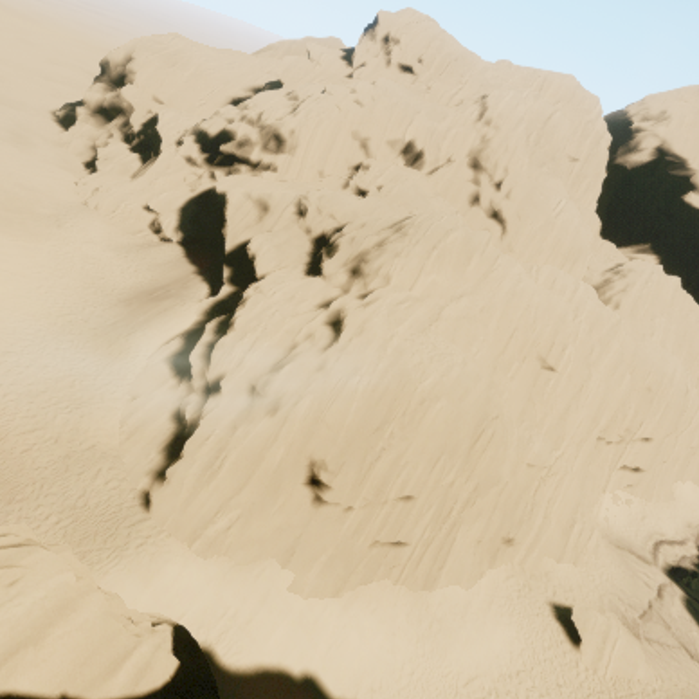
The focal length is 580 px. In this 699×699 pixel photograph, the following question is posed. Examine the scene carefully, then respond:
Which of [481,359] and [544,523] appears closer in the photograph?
[481,359]

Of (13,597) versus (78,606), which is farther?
(78,606)

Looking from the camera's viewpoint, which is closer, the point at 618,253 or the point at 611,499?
the point at 611,499

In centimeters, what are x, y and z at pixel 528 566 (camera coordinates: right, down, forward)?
(1063, 1271, 3651)

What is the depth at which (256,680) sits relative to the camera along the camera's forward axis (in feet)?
78.8

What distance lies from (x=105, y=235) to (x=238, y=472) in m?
29.4

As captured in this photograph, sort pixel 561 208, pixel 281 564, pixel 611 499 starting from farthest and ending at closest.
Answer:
pixel 561 208 → pixel 611 499 → pixel 281 564

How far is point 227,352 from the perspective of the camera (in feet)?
101

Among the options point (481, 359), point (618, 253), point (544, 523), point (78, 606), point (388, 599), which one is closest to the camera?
point (78, 606)

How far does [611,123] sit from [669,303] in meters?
24.8

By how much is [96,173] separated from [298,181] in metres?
22.5

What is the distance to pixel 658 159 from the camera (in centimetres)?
6033

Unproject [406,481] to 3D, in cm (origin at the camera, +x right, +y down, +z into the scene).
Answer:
(254, 587, 2727)

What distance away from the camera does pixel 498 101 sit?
51473 millimetres

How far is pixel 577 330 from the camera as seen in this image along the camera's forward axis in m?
41.9

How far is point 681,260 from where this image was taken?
61750mm

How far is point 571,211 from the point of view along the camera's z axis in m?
50.9

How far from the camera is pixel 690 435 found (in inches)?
1934

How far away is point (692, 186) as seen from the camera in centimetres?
5919

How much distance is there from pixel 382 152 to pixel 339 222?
42.1 ft

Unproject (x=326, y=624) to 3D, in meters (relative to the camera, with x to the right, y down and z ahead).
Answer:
(-1.05, 11.86, 26.80)

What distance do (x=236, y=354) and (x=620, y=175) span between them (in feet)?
172

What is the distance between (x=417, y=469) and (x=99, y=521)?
13995 mm
